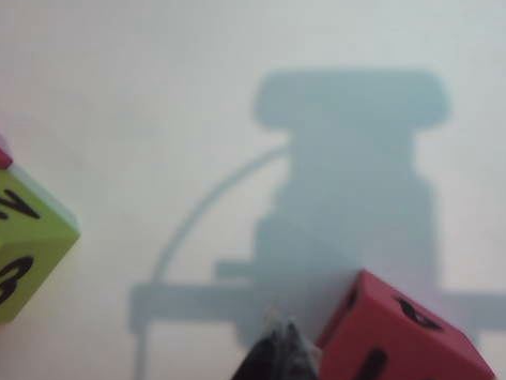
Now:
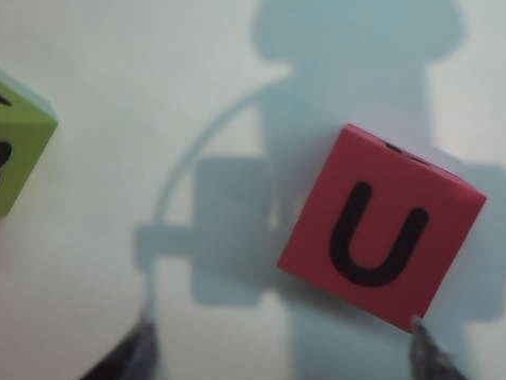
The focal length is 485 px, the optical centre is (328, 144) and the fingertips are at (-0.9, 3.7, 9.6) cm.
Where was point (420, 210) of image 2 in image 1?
out of view
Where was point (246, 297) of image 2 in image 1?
out of view
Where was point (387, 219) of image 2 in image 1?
out of view
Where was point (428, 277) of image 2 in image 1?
out of view
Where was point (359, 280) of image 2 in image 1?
out of view
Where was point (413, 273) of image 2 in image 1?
out of view
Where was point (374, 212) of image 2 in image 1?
out of view
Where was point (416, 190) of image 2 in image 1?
[429, 362]
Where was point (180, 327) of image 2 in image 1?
out of view
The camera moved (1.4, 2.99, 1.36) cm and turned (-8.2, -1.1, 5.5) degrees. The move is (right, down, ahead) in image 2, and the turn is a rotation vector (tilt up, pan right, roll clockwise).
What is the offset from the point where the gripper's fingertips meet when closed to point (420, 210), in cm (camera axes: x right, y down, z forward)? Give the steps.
Match in image 1: out of view, so can't triangulate
Depth: about 15.5 cm
Right of the camera = (x - centre x) * depth / focal length = (420 - 328) * 15.5 / 485 = 2.9 cm
Down from the camera = (y - centre y) * depth / focal length = (210 - 144) * 15.5 / 485 = 2.1 cm
Offset = (right, down, depth) - fingertips = (2.9, 2.1, 15.5) - (-0.9, 3.7, 9.6) = (3.8, -1.6, 5.9) cm
Between the fingers? no
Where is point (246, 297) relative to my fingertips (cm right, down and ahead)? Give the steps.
Match in image 1: out of view, so can't triangulate
Depth: about 21.6 cm
Right of the camera = (x - centre x) * depth / focal length = (246 - 328) * 21.6 / 485 = -3.7 cm
Down from the camera = (y - centre y) * depth / focal length = (297 - 144) * 21.6 / 485 = 6.8 cm
Offset = (right, down, depth) - fingertips = (-3.7, 6.8, 21.6) - (-0.9, 3.7, 9.6) = (-2.8, 3.1, 12.0) cm
Between the fingers? no
